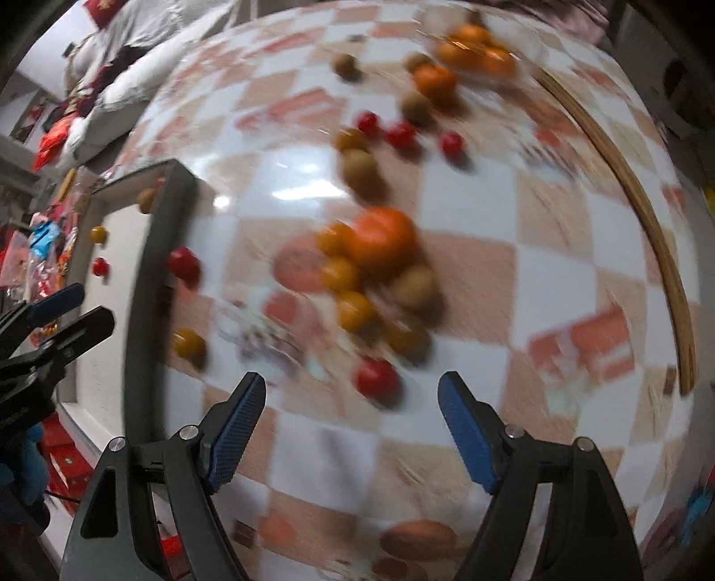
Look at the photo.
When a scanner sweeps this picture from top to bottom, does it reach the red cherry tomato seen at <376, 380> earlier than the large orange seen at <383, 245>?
no
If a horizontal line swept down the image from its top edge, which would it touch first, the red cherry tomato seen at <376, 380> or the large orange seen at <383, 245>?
the large orange
